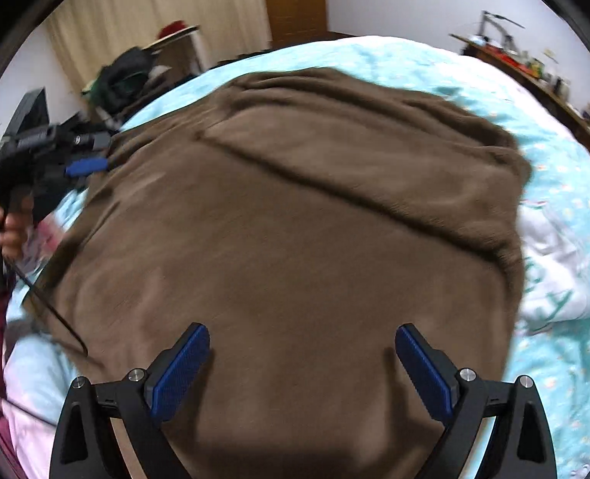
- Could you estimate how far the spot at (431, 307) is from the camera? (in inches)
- 5.3 in
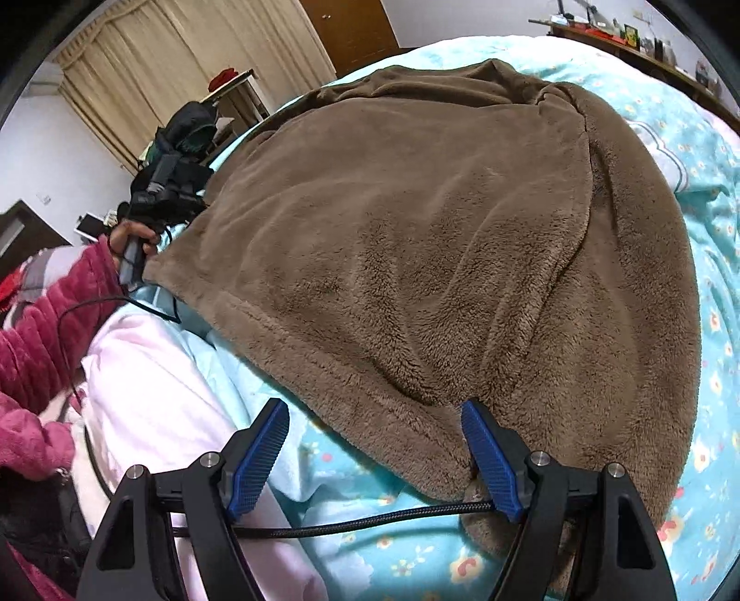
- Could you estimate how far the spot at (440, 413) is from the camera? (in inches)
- 5.3 in
